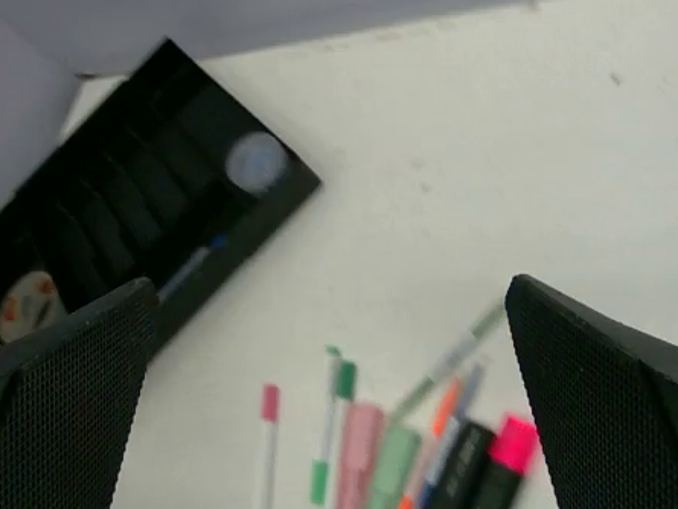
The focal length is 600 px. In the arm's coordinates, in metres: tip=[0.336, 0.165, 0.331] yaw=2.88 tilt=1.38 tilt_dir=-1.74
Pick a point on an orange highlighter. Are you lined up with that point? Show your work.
Orange highlighter: at (448, 403)
Spot straight below the gripper: (544, 434)
Error right in the image ≈ -0.065 m
Error up in the image ≈ 0.025 m
Image right, in the arm's axes = (cos(yaw), sin(yaw)) = (cos(2.88), sin(2.88)) = (-0.966, 0.259)
Image up, in the arm's axes = (-sin(yaw), cos(yaw)) = (-0.259, -0.966)
Move = error right × image right + error up × image up = -0.065 × (-0.966, 0.259) + 0.025 × (-0.259, -0.966) = (0.056, -0.041) m
New position = tip + move = (0.336, 0.165) + (0.056, -0.041) = (0.392, 0.124) m
Length of the move = √(0.056² + (-0.041)²) = 0.069 m
Lined up (within 0.02 m)? 0.069 ≥ 0.02, so no
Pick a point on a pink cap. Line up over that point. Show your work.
Pink cap: at (512, 450)
Spot straight below the gripper: (544, 434)
Error right in the image ≈ -0.021 m
Error up in the image ≈ -0.011 m
Image right, in the arm's axes = (cos(yaw), sin(yaw)) = (cos(2.88), sin(2.88)) = (-0.966, 0.259)
Image up, in the arm's axes = (-sin(yaw), cos(yaw)) = (-0.259, -0.966)
Move = error right × image right + error up × image up = -0.021 × (-0.966, 0.259) + (-0.011) × (-0.259, -0.966) = (0.023, 0.005) m
New position = tip + move = (0.336, 0.165) + (0.023, 0.005) = (0.359, 0.170) m
Length of the move = √(0.023² + 0.005²) = 0.024 m
Already lined up (within 0.02 m)? 0.024 ≥ 0.02, so no
